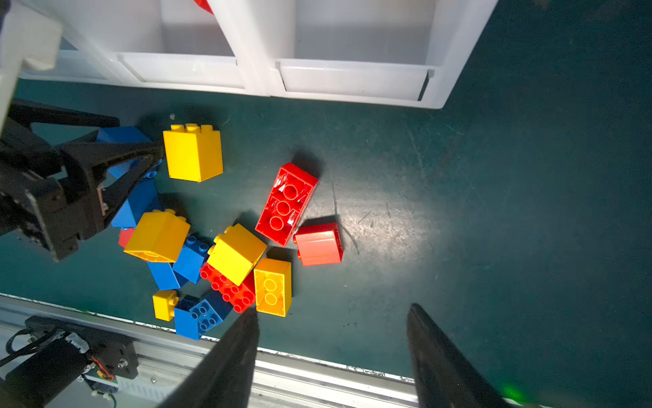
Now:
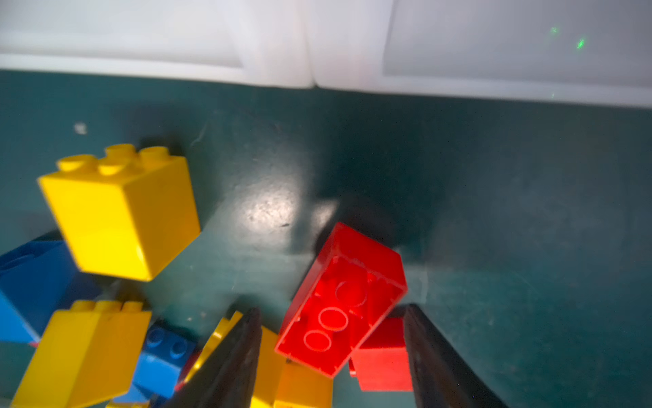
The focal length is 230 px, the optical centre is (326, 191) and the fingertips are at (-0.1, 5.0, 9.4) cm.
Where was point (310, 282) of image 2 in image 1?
[273, 191]
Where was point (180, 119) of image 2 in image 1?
[218, 113]
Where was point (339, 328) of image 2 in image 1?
[286, 213]
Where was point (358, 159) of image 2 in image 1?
[297, 132]
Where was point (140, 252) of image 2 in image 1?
[198, 167]
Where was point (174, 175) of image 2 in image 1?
[214, 137]
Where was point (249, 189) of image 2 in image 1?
[248, 149]
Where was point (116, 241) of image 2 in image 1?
[189, 162]
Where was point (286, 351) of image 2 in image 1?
[261, 229]
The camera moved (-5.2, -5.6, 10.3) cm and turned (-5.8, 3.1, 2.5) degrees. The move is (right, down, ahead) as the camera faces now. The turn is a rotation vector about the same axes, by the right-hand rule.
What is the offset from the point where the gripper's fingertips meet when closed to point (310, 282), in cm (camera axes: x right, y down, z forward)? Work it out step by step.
In image 1: (273, 191)
Lens distortion: small
With the camera's turn undone = (273, 191) rotated by (5.8, -3.1, -2.5) degrees = (259, 170)
Shift in y = 170 - 282 = -112 px
Pixels from centre = 170 - 191 = -21 px
Depth = (focal length * move down - pixels from centre * move ahead) / shift = (230 * (-5.6) - (-21) * 10.3) / (-112) = (-1288 - (-216.3)) / (-112) = -1071.7 / (-112) = 9.6 cm
Right of the camera: about -0.7 cm
Down from the camera: about 3.5 cm
Offset = (right, down, depth) - fingertips = (-0.7, 3.5, 9.6) - (-0.1, 5.0, 9.4) = (-0.6, -1.5, 0.2) cm
Is that point where the fingertips would close? maybe
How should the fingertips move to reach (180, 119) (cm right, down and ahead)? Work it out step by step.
In image 1: (218, 113)
Lens distortion: small, but non-square pixels can throw off triangulation
Depth: about 9.8 cm
Right of the camera: about -6.3 cm
Down from the camera: about -2.9 cm
Offset = (right, down, depth) - fingertips = (-6.3, -2.9, 9.8) - (-0.1, 5.0, 9.4) = (-6.2, -7.9, 0.4) cm
Is that point where the fingertips would close? no
